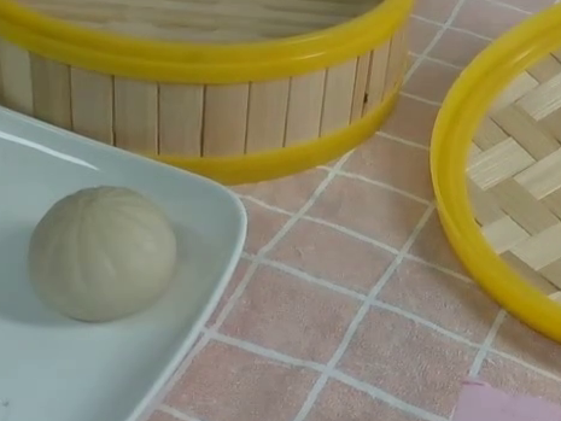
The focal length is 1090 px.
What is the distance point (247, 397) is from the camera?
38.7 centimetres

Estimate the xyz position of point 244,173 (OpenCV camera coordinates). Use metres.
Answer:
(-0.016, -0.016, 0.481)

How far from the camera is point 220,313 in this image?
1.375ft

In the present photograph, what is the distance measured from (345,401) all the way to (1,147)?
0.19 m

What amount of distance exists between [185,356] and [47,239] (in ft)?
0.21

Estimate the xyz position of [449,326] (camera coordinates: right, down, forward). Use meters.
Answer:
(0.065, 0.045, 0.418)

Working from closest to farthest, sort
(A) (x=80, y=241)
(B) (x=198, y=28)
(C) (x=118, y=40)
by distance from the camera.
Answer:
(A) (x=80, y=241) < (C) (x=118, y=40) < (B) (x=198, y=28)

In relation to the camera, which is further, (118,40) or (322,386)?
(118,40)

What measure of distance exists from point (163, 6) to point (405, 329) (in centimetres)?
22.5

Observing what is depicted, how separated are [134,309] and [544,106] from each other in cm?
22.5

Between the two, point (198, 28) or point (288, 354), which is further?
point (198, 28)

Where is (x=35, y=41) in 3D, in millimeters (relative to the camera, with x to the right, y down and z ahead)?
(-99, -69, 455)

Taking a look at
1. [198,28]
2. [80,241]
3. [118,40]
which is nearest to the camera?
[80,241]

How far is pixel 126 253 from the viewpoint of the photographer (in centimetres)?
39.0

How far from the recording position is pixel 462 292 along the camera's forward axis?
437 millimetres

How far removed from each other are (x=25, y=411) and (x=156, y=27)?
225 millimetres

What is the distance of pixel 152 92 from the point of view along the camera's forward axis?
0.45 m

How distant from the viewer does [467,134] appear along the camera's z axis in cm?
50.1

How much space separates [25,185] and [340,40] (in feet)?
0.47

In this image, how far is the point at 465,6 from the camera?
2.068 feet

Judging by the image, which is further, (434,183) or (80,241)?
(434,183)

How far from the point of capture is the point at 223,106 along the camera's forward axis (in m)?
0.46

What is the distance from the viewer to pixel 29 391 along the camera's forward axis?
1.236 ft
